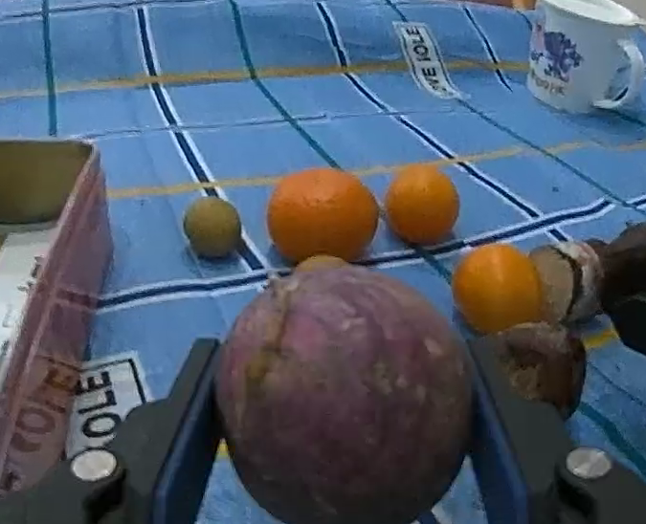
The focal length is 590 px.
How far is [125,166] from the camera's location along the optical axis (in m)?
0.304

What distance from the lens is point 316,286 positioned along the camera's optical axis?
97mm

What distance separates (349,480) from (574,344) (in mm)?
118

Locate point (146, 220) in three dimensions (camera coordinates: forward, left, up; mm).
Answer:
(266, 83, 18)

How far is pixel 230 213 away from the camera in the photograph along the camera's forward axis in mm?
247

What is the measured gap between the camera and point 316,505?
0.086m

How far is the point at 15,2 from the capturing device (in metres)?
0.395

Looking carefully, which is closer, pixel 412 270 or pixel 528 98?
pixel 412 270

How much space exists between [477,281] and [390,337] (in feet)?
0.446

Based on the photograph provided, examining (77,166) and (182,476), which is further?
(77,166)

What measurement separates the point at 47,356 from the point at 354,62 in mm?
377

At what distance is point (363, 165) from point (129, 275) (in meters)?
0.157

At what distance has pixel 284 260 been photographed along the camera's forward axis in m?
0.251

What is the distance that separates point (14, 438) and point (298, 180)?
0.522 feet

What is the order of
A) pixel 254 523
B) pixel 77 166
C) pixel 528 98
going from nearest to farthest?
pixel 254 523
pixel 77 166
pixel 528 98

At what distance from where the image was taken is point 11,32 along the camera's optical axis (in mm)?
379

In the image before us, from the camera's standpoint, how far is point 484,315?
0.214 meters

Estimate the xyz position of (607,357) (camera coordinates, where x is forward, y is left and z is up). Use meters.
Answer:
(0.213, -0.113, -0.040)

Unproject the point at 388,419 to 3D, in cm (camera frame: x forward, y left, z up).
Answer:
(8.4, -0.9, -2.3)

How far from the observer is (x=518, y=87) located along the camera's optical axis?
1.657ft

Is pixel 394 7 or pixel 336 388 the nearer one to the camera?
pixel 336 388

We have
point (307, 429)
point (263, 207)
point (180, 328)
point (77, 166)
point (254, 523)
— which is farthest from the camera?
point (263, 207)

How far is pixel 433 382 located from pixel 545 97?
18.15 inches
